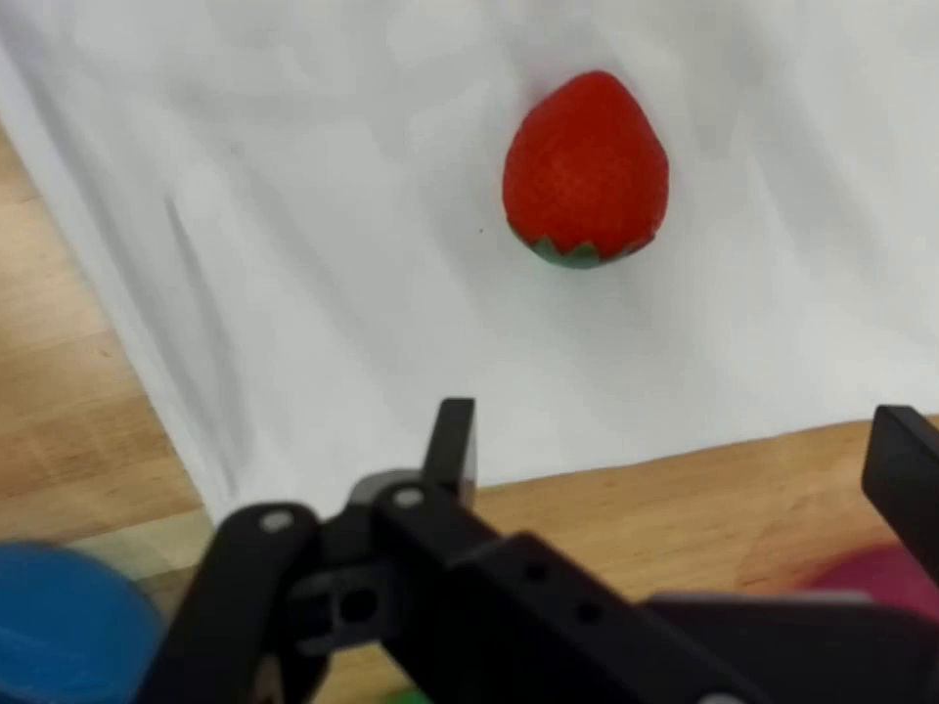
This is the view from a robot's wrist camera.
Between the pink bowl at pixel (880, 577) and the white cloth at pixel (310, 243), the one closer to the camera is the white cloth.
